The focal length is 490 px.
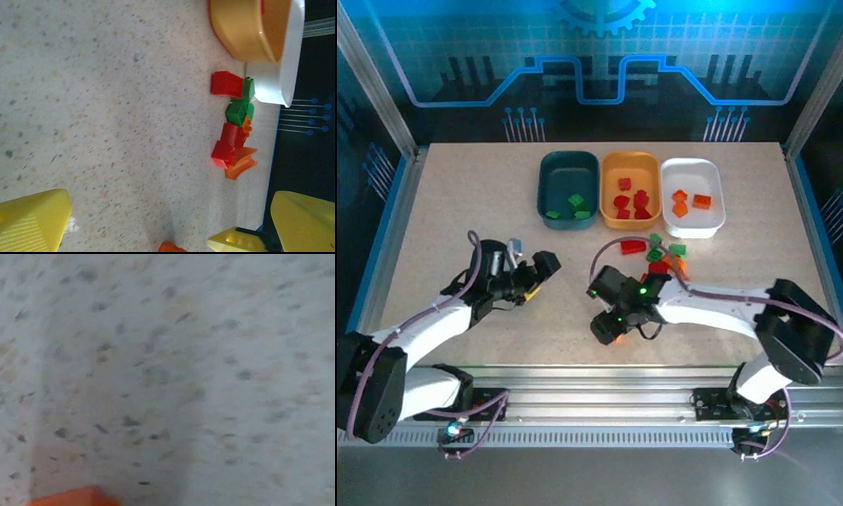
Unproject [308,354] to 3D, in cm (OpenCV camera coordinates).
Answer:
(3.3, -0.6, 12.7)

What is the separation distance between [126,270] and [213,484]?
0.057 metres

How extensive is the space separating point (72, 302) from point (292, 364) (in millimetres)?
56

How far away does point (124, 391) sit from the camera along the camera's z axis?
0.408 ft

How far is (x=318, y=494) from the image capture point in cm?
12.8

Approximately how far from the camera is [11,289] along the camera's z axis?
0.123 m

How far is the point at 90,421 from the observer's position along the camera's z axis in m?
0.124

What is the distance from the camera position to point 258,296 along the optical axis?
0.126m

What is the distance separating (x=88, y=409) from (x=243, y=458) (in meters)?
0.041

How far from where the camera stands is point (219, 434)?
4.96 inches

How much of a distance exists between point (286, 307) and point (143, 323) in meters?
0.034

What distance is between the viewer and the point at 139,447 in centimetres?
12.5

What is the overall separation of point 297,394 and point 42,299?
67mm

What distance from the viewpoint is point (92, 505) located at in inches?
4.21

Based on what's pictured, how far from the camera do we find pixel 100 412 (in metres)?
0.124

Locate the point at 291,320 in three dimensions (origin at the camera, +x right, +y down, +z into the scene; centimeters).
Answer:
(2.9, -1.4, 12.7)

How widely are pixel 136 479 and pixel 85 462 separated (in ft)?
0.046

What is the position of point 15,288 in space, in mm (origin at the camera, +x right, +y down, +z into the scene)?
(-38, -23, 123)
